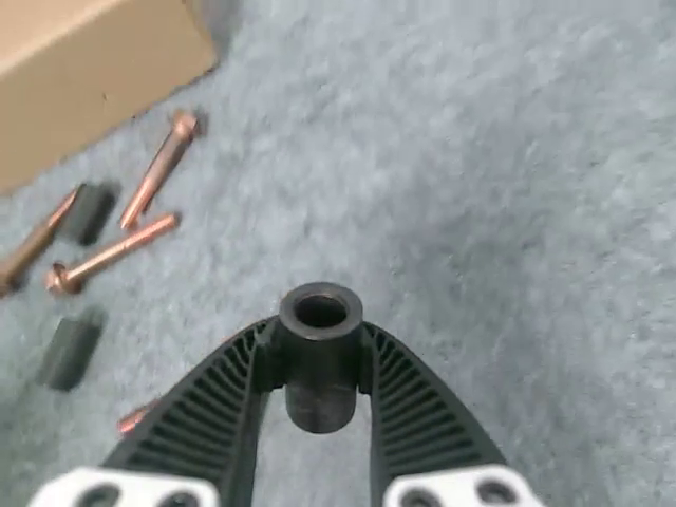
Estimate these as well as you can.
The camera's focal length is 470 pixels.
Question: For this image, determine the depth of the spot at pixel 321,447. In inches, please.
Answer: 8.5 inches

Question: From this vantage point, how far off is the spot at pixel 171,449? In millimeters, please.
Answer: 84 millimeters

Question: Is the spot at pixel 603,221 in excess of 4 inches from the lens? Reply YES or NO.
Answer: YES

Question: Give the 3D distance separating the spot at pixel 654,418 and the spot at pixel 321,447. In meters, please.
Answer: 0.141 meters

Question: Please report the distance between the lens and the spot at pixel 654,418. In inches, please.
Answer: 7.8 inches

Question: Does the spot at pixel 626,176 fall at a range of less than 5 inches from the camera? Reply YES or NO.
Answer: NO

